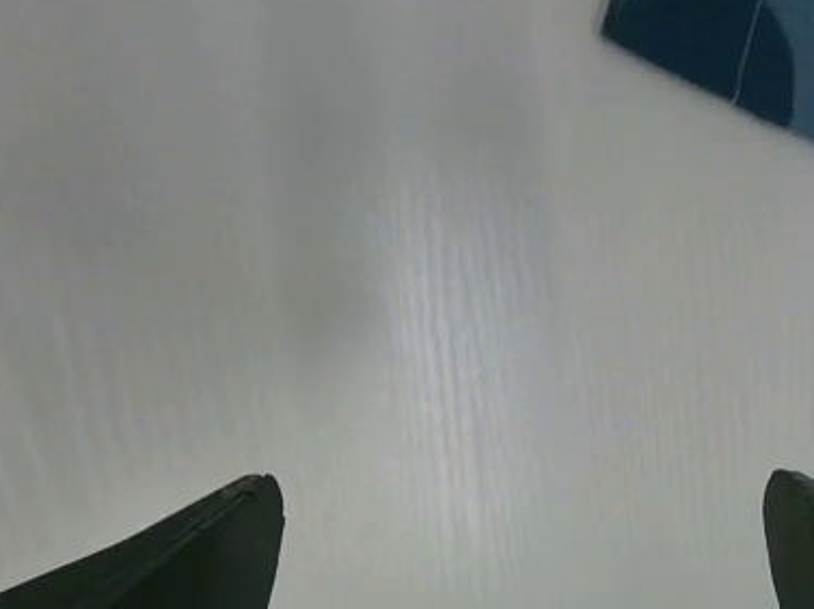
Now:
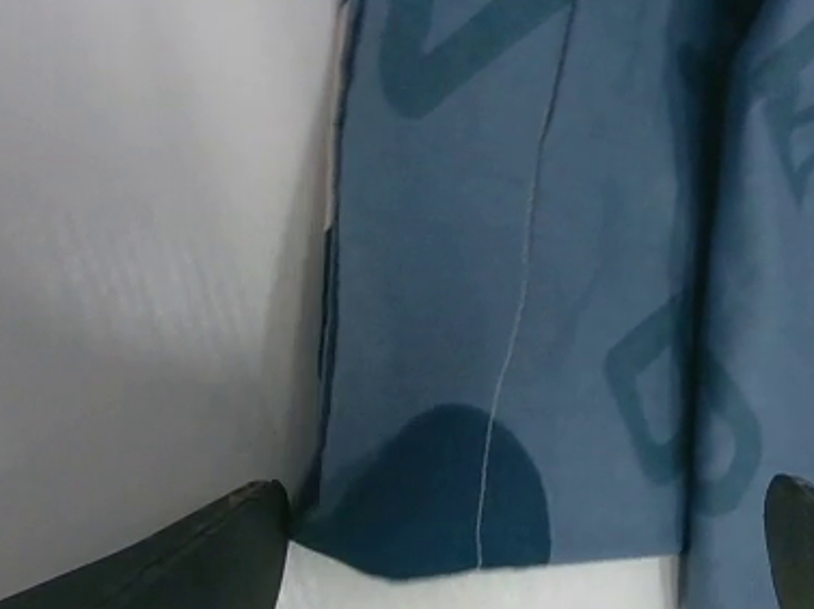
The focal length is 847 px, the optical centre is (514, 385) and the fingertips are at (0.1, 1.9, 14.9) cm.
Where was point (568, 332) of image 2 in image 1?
out of view
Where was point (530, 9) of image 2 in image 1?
out of view
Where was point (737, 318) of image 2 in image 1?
out of view
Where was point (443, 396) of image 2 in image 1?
out of view
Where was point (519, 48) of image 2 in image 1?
out of view
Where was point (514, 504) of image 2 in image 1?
[770, 68]
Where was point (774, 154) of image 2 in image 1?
out of view
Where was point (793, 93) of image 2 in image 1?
out of view
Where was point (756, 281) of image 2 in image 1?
out of view
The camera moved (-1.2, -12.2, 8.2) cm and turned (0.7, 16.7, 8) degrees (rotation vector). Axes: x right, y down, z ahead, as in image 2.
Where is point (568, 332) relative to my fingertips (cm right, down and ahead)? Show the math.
Same point in image 1: out of view, so can't triangulate
Depth by eye ≈ 18.6 cm
Right of the camera = (x - centre x) × depth / focal length = (568 - 514) × 18.6 / 847 = 1.2 cm
Down from the camera = (y - centre y) × depth / focal length = (332 - 385) × 18.6 / 847 = -1.2 cm
Offset = (right, down, depth) - fingertips = (1.2, -1.2, 18.6) - (0.1, 1.9, 14.9) = (1.1, -3.1, 3.7) cm
Between the fingers? no
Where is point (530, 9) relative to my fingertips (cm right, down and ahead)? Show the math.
Same point in image 1: out of view, so can't triangulate
Depth by eye ≈ 16.5 cm
Right of the camera = (x - centre x) × depth / focal length = (530 - 514) × 16.5 / 847 = 0.3 cm
Down from the camera = (y - centre y) × depth / focal length = (9 - 385) × 16.5 / 847 = -7.3 cm
Offset = (right, down, depth) - fingertips = (0.3, -7.3, 16.5) - (0.1, 1.9, 14.9) = (0.2, -9.2, 1.6) cm
Between the fingers? no
